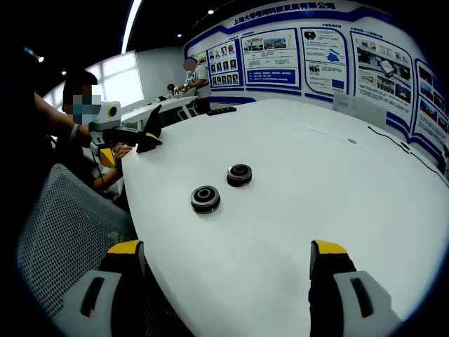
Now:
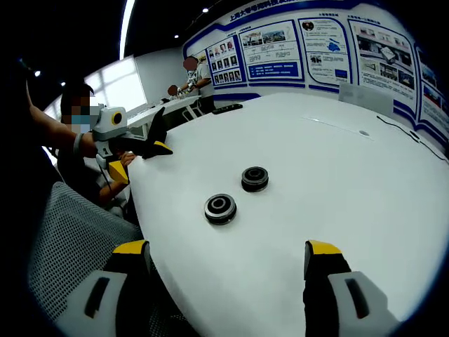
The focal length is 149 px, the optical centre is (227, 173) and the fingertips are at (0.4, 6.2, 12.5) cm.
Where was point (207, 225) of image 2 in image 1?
[192, 212]
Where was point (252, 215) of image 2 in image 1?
[236, 207]
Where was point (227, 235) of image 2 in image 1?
[211, 224]
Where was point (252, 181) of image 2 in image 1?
[236, 176]
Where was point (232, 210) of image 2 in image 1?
[215, 199]
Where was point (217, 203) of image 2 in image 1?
[202, 193]
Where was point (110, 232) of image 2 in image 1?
[103, 215]
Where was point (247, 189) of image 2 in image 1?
[231, 183]
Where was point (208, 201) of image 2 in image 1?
[194, 191]
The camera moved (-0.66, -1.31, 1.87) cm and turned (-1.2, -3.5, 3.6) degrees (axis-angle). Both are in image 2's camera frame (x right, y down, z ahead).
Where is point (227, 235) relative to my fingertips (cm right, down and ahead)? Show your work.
Same point in image 1: (211, 224)
Lens distortion: too large to triangulate
Depth by eye ~ 17.2 cm
Right of the camera ~ 0.0 cm
Down from the camera ~ 7.7 cm
From the fingertips = (right, down, depth) - fingertips = (0.0, 7.7, 17.2) - (0.4, 6.2, 12.5) = (-0.4, 1.5, 4.7) cm
Between the fingers? no
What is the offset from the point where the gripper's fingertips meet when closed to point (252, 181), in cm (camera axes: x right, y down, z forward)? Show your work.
Same point in image 1: (236, 176)
Lens distortion: small
Without the rotation = (236, 176) rotated by (1.2, 3.5, -3.6) degrees = (245, 172)
Parallax in y = 172 - 181 = -9 px, too small to triangulate
Depth by eye ~ 21.7 cm
Right of the camera = (x - centre x) * depth / focal length = (252 - 227) * 21.7 / 149 = 3.6 cm
Down from the camera = (y - centre y) * depth / focal length = (181 - 173) * 21.7 / 149 = 1.2 cm
From the fingertips = (right, down, depth) - fingertips = (3.6, 1.2, 21.7) - (0.4, 6.2, 12.5) = (3.2, -5.0, 9.2) cm
Between the fingers? no
